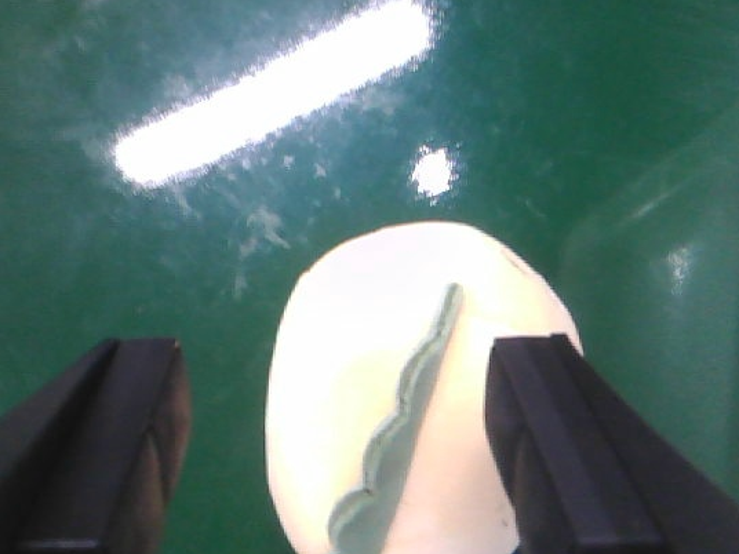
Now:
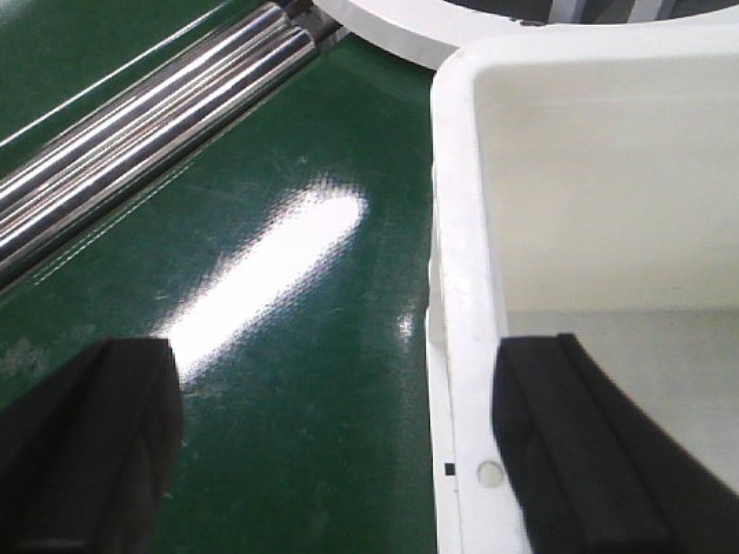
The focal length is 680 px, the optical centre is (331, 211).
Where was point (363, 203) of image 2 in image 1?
out of view
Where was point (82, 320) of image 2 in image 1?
out of view
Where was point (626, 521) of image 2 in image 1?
on the gripper
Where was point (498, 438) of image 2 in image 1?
on the gripper
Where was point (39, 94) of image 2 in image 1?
out of view
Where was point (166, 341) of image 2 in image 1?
on the gripper
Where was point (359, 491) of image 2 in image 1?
[616, 322]
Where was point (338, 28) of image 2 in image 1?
out of view
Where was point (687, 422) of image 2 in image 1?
out of view
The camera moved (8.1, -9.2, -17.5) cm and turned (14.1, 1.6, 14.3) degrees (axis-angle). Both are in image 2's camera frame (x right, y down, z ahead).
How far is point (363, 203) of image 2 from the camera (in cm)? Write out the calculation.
Match in image 1: out of view, so can't triangulate
Estimated depth ~ 47.7 cm
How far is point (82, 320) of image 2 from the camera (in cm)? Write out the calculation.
Match in image 1: out of view, so can't triangulate
Estimated depth ~ 45.3 cm
